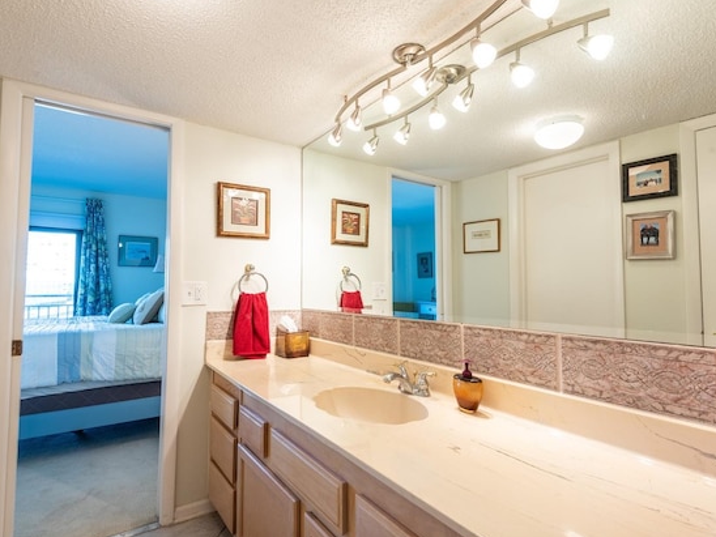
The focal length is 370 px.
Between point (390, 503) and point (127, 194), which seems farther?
point (127, 194)

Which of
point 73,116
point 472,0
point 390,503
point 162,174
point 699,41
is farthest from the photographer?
point 162,174

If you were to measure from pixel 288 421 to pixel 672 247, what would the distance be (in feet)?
3.80

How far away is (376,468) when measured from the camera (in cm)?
77

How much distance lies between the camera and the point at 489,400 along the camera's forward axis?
3.76 feet

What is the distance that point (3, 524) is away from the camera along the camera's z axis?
1502 mm

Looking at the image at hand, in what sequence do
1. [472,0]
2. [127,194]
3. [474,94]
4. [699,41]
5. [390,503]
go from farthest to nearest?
1. [127,194]
2. [474,94]
3. [472,0]
4. [699,41]
5. [390,503]

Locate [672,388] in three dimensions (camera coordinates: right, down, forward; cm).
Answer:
(71, 27, 84)

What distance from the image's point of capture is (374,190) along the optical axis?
1945 mm

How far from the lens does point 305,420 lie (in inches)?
41.1

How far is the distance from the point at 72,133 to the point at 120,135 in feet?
1.21

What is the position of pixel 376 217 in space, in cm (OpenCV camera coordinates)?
(10, -27, 193)

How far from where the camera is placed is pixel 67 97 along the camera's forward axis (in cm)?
164

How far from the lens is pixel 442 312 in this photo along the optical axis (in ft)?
4.85

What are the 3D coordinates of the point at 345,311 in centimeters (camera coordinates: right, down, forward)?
(-7, 23, 196)

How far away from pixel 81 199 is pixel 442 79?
4.70 meters

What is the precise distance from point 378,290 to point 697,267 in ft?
3.98

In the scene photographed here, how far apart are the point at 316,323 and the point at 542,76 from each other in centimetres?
155

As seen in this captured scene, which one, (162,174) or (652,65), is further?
(162,174)

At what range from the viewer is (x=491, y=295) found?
4.33ft

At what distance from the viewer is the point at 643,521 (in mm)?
607

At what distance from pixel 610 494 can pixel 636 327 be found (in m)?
0.47

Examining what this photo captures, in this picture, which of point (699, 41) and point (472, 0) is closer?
point (699, 41)
